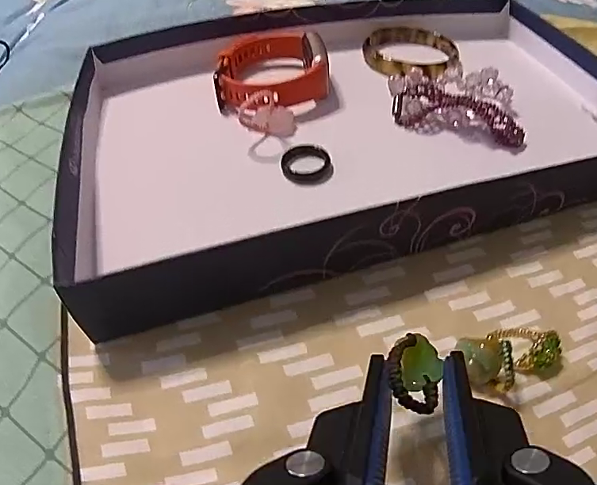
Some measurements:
The real-world distance between the surface at column 460, row 466 and the surface at column 258, row 24 is approximately 0.277 m.
The real-world distance between the surface at column 499, row 353 and the surface at column 242, row 34 is approximately 0.241 m.
The real-world distance between the surface at column 35, row 35 and the surface at column 533, row 135 is approximately 0.563 m.
From the lens, the surface at column 499, row 353 is about 0.140 m away.
The surface at column 460, row 466 and the surface at column 363, row 309 differ in depth, and the closer of them is the surface at column 460, row 466.
The surface at column 242, row 34 is at a depth of 0.285 m.
Relative to the camera, the surface at column 258, row 24 sits at a depth of 0.285 m.
Relative to the camera, the surface at column 533, row 135 sits at a depth of 0.237 m.
